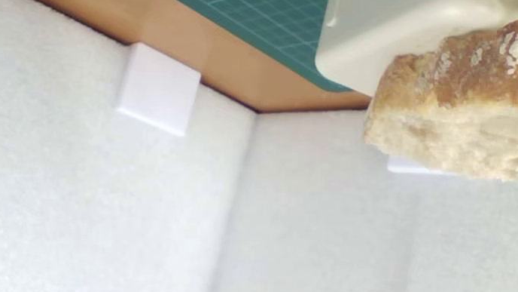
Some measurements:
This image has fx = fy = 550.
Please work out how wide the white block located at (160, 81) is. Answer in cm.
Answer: roughly 7.8 cm
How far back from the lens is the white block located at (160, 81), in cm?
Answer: roughly 54.4 cm
